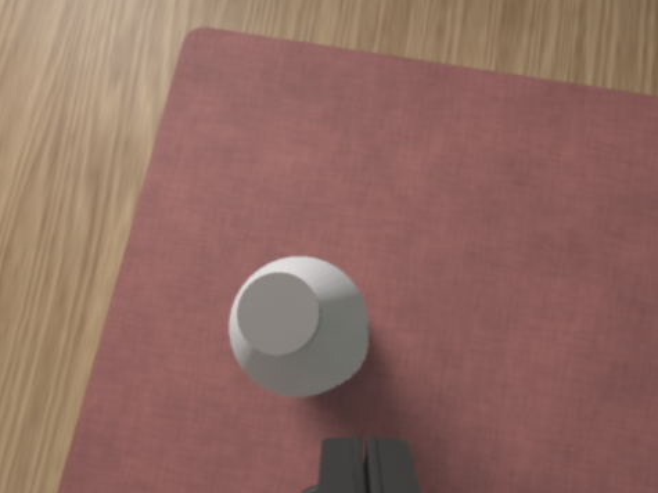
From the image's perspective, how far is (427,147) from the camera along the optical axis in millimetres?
432

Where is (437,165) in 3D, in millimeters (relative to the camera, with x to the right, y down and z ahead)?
(79, -60, 429)

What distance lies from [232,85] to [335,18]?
0.10 meters

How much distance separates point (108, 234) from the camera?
43.6cm

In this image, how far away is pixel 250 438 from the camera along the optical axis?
15.69 inches

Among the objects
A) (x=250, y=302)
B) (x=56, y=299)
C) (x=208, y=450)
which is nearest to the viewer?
(x=250, y=302)

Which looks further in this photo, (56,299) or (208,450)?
(56,299)

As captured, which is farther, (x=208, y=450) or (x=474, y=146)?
(x=474, y=146)

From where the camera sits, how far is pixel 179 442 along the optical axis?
401 millimetres

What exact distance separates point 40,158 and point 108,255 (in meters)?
0.10

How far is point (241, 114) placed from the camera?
44.8 centimetres

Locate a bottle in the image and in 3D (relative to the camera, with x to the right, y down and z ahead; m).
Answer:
[294,321], at (-0.012, 0.027, 0.210)

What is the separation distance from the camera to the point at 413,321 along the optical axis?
407 millimetres

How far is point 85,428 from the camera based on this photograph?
1.337 feet

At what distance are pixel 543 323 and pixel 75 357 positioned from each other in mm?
331

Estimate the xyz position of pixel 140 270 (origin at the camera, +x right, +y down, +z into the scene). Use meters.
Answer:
(-0.138, 0.018, 0.428)

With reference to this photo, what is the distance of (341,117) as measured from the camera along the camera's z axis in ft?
1.45

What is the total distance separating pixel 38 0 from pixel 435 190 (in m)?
0.36
